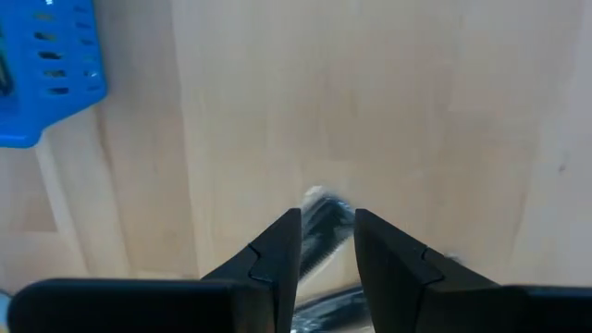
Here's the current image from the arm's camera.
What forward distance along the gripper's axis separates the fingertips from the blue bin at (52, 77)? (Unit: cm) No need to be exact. around 3 centimeters
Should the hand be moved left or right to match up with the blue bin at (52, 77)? left
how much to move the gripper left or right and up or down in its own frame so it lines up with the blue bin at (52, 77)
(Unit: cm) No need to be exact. left: 11 centimeters, up: 5 centimeters
